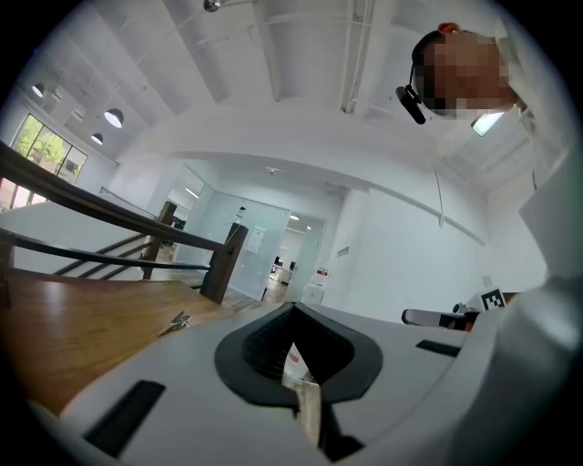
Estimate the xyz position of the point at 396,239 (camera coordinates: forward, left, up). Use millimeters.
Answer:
(1205, -1066, -40)

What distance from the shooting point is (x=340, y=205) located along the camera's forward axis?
3299 millimetres

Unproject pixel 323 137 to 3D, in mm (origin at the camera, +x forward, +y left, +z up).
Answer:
(1489, -397, 1236)

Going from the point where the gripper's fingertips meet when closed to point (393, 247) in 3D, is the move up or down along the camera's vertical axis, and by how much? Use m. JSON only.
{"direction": "down", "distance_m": 0.059}

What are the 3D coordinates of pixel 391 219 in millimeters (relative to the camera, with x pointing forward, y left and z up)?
(1251, -1035, 169)

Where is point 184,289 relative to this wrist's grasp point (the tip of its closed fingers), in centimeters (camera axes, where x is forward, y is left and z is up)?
(49.6, 59.3, -24.1)

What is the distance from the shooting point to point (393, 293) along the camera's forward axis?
1.10m

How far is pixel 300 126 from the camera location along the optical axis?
1564mm

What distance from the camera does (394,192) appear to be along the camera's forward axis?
1.28 metres

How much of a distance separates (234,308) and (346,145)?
2.98 m

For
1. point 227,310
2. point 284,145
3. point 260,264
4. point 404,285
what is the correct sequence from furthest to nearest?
point 260,264 → point 284,145 → point 404,285 → point 227,310

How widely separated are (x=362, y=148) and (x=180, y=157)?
2.92 meters

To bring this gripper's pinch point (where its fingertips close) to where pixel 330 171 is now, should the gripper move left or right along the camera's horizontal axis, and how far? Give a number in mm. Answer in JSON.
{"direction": "right", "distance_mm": 409}

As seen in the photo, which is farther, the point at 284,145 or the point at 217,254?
the point at 284,145

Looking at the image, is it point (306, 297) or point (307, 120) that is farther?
point (306, 297)

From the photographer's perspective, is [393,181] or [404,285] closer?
[404,285]

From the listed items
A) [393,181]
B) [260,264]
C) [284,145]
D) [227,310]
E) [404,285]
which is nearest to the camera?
[227,310]

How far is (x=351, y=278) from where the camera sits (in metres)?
1.20

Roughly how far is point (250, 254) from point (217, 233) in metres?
1.08

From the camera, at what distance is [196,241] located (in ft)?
2.73

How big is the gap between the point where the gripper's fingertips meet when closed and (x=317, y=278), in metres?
2.28

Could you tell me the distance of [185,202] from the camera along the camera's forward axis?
13.035 feet

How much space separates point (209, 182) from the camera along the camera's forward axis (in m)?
3.27

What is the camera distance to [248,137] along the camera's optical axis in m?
1.60

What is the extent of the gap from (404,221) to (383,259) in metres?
0.51

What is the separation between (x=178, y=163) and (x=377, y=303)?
13.434 ft

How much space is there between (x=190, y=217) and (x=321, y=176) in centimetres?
335.9
